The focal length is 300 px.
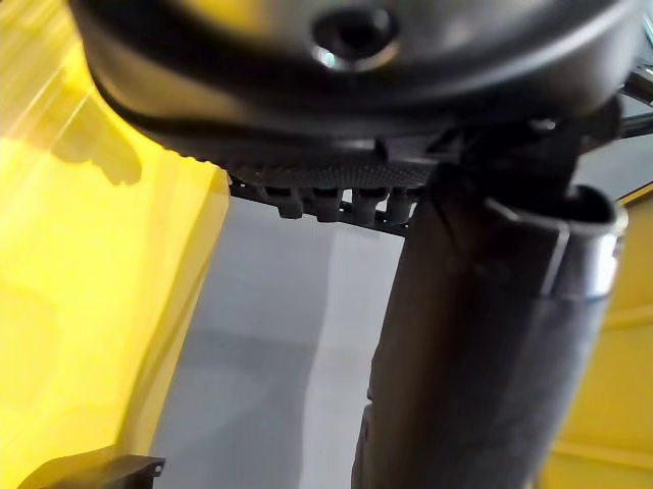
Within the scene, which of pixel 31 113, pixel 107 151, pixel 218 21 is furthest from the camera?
pixel 107 151

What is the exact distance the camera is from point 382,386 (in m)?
0.068

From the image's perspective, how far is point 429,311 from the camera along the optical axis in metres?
0.055

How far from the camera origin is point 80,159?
0.548ft

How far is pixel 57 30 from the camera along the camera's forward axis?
5.18 inches

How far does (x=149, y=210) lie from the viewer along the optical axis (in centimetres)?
27.0

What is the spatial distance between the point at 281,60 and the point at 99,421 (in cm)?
34.2

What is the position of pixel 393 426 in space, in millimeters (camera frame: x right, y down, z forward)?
(11, 35, 65)

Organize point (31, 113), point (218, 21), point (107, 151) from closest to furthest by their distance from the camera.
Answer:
point (218, 21)
point (31, 113)
point (107, 151)

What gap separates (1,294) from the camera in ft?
0.434

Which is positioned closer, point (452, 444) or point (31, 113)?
point (452, 444)

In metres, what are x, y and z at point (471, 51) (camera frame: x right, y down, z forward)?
(0.018, -0.029, 0.040)

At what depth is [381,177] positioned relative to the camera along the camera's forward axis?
0.211 ft

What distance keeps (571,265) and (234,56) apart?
0.180 feet

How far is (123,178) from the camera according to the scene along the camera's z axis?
0.218 m

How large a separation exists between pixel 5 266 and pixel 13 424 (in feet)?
0.287

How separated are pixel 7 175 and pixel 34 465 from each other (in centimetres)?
17.3

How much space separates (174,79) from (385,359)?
63 mm

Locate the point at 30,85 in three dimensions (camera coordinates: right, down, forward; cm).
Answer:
(-13.1, -7.6, 12.3)

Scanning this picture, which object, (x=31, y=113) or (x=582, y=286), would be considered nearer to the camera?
(x=582, y=286)

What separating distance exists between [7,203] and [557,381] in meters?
0.198

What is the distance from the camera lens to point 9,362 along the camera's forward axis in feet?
0.471
